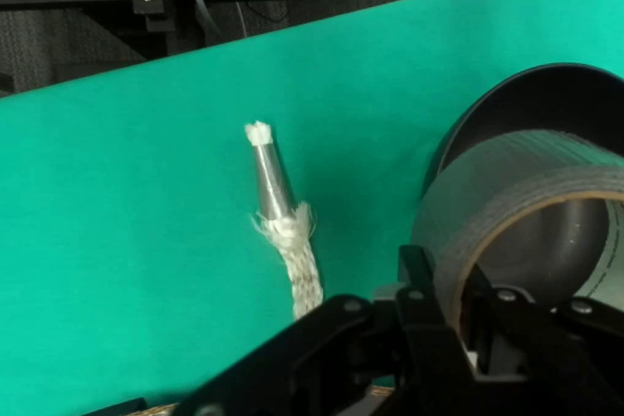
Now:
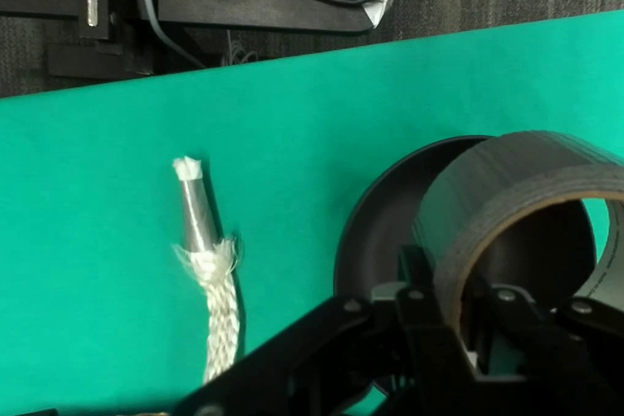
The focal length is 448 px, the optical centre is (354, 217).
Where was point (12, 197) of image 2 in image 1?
[84, 181]
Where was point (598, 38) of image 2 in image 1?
out of view
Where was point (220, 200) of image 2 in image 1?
[290, 166]
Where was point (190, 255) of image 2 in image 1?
[268, 222]
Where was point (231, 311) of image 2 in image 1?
[314, 277]
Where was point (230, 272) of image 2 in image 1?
[308, 238]
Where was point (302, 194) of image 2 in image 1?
[371, 152]
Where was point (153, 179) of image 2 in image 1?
[222, 150]
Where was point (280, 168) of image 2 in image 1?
[347, 127]
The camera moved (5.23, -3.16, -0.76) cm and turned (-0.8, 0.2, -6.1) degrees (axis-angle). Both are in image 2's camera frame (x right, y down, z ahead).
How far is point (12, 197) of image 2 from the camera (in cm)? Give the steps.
Match in image 1: (84, 181)
Lens distortion: small
With the camera's turn undone = (84, 181) rotated by (0.8, -0.2, 6.1) degrees = (87, 146)
Shift in x = 87 - 12 = 75 px
Pixels from centre = 87 - 354 = -267 px
Depth = (focal length * move right - pixels from centre * move ahead) / shift = (448 * 5.23 - (-267) * (-0.76)) / 75 = (2343.04 - 202.92) / 75 = 2140.12 / 75 = 28.5 cm
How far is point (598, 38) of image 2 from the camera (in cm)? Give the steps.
Match in image 1: out of view, so can't triangulate
Depth ≈ 33.8 cm
